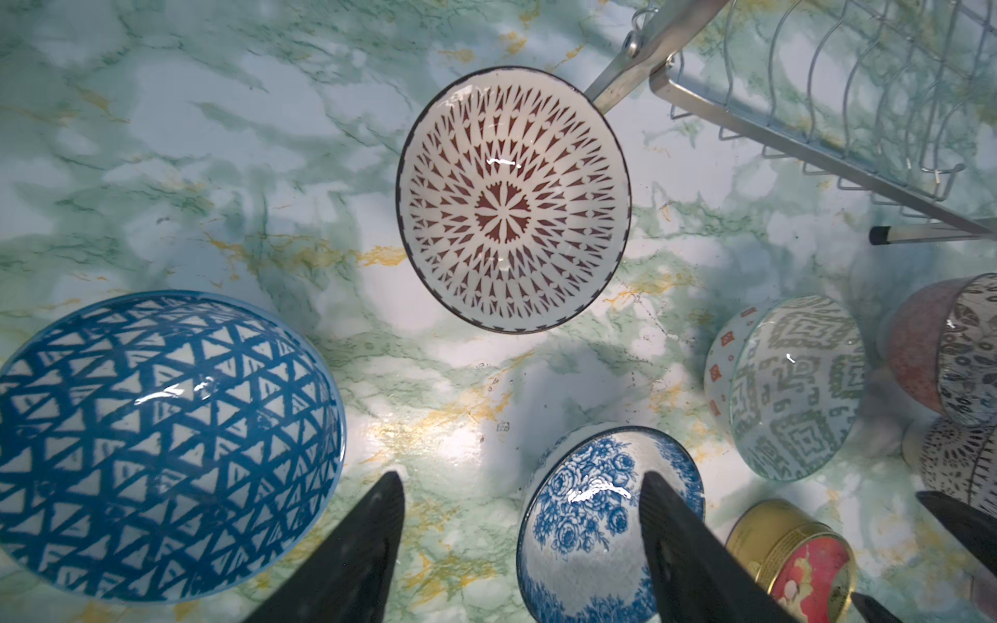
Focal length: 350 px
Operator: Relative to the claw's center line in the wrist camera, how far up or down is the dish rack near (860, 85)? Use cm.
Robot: Around 10.2 cm up, I think.
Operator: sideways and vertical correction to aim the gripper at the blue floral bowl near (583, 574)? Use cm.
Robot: You'd go 4.5 cm to the right and 16.8 cm down.
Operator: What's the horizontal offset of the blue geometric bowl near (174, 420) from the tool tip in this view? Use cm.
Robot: That's 16.7 cm to the left.
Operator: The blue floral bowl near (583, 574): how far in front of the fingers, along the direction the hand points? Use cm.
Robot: Around 6.3 cm forward.
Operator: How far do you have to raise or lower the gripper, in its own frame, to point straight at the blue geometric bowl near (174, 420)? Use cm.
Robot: The up/down offset of the blue geometric bowl near (174, 420) from the tool axis, in gripper coordinates, is 4.2 cm down.
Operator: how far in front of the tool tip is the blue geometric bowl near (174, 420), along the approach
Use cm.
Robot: Close to 6.4 cm.
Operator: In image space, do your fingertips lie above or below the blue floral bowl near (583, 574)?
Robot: In the shot, the fingertips are above the blue floral bowl near (583, 574).
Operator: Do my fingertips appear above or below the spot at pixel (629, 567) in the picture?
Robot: The fingertips appear above the spot at pixel (629, 567) in the picture.
